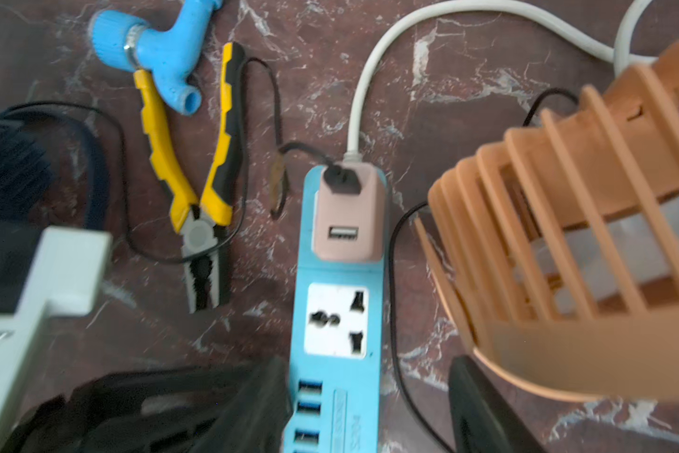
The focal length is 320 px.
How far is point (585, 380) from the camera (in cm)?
7.6
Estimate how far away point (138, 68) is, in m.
0.234
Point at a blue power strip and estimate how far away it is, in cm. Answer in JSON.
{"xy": [301, 327], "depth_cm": 17.3}
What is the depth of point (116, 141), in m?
0.246
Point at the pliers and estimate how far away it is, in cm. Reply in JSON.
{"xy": [199, 236], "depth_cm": 20.5}
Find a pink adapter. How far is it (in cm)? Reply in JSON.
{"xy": [349, 211], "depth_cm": 13.4}
